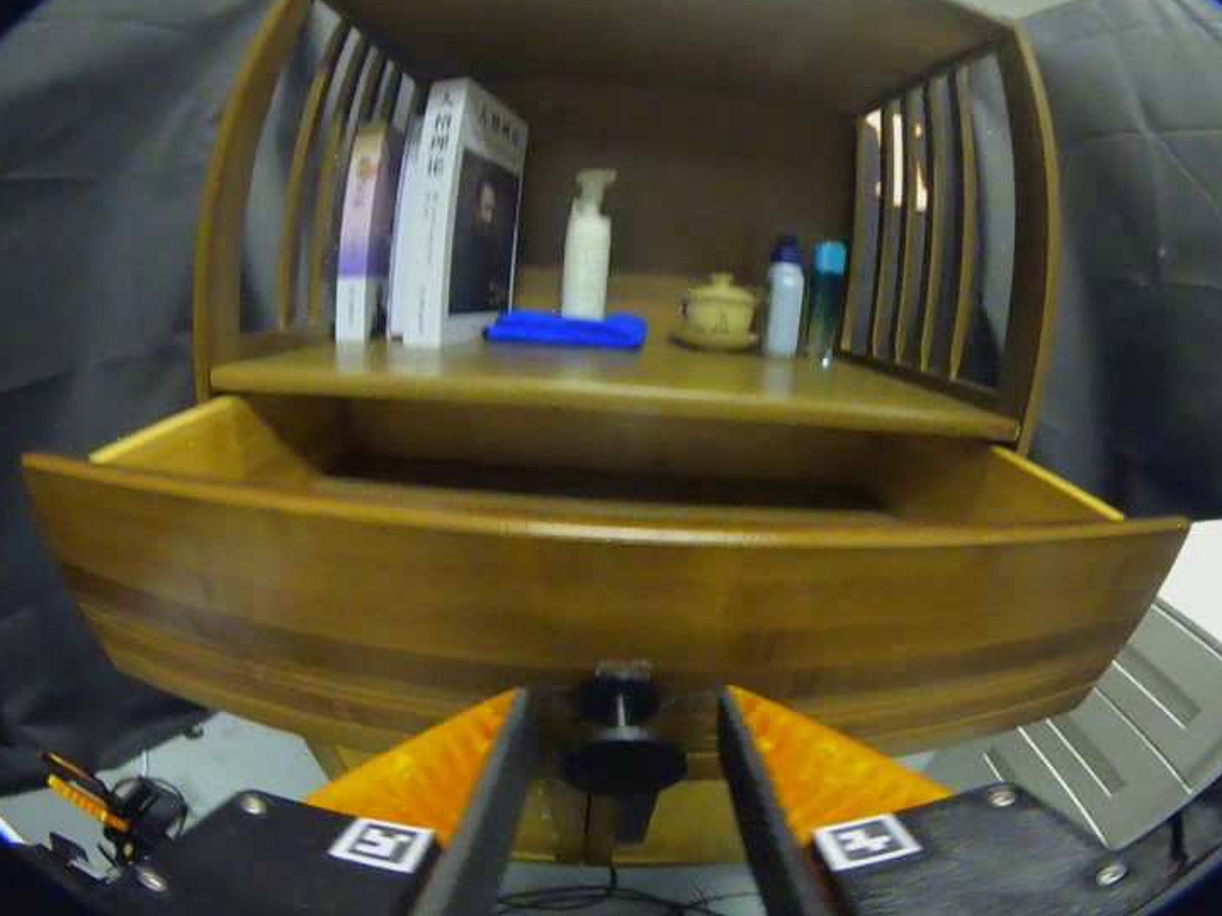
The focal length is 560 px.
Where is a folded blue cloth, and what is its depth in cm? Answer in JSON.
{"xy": [566, 330], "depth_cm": 48.3}
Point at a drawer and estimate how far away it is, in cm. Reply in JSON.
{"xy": [607, 602], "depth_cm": 15.4}
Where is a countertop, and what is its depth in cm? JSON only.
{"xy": [607, 381], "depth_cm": 32.1}
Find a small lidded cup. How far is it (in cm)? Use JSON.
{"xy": [719, 311], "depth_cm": 50.5}
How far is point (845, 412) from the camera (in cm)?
30.6
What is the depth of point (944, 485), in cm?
36.4
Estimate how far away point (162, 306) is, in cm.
66.7
